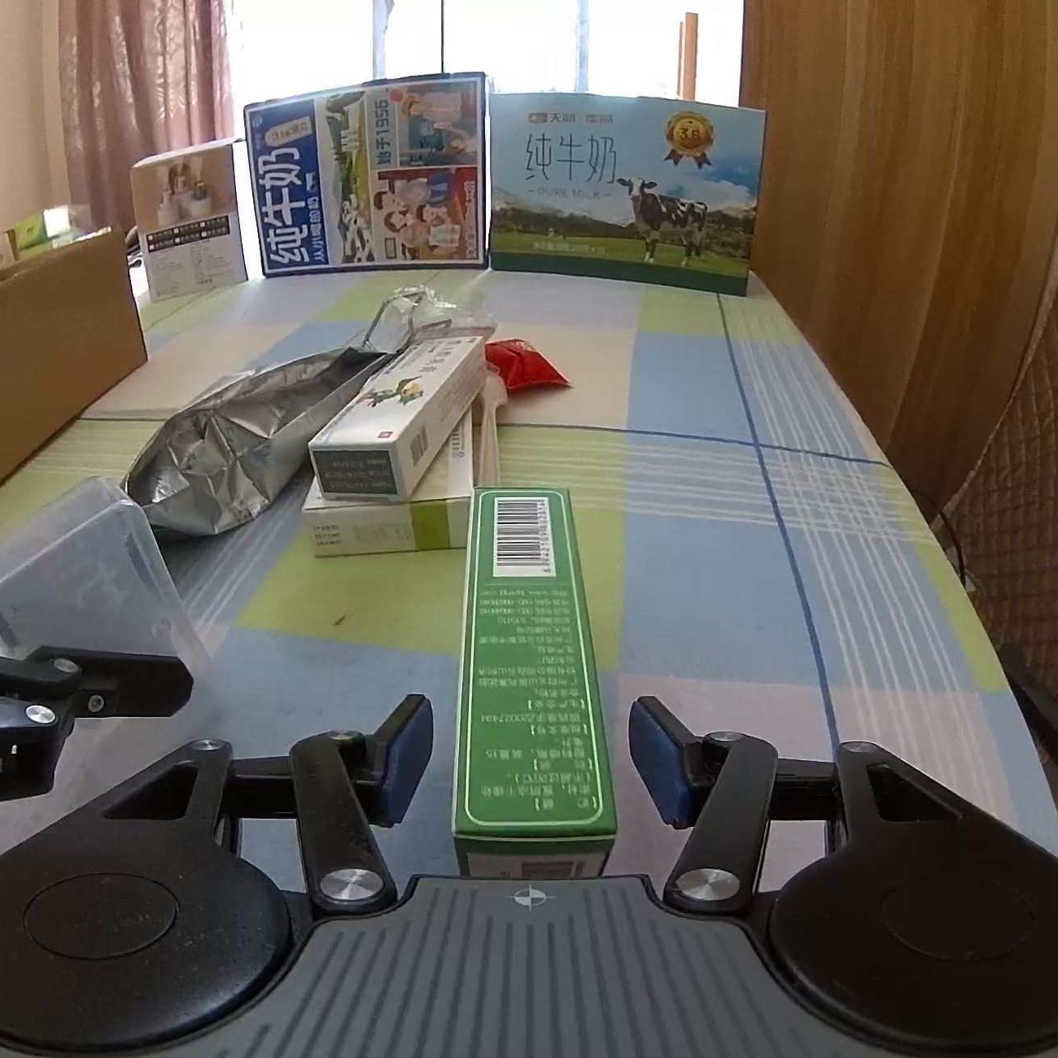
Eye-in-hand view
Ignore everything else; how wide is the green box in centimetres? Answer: 2.6 cm
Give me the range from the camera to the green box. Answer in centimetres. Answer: 11.9 cm
